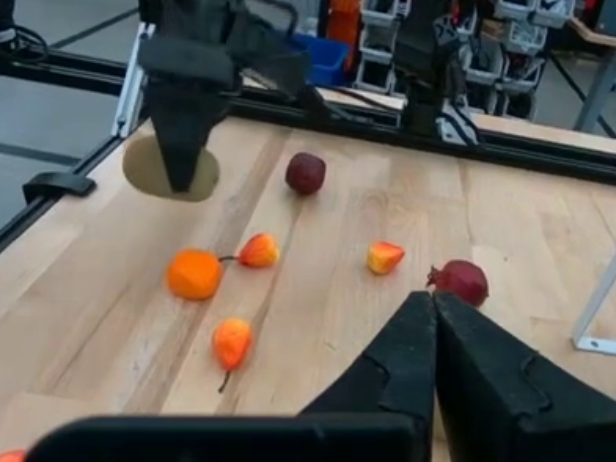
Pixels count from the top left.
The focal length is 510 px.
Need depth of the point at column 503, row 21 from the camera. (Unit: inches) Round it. 82 inches
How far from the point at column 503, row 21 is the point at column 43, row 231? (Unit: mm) 2111 millimetres
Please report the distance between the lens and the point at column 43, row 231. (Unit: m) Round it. 0.50 metres
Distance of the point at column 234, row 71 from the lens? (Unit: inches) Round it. 13 inches
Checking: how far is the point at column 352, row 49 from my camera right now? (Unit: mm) 2525 millimetres
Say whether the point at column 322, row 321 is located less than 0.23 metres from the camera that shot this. no
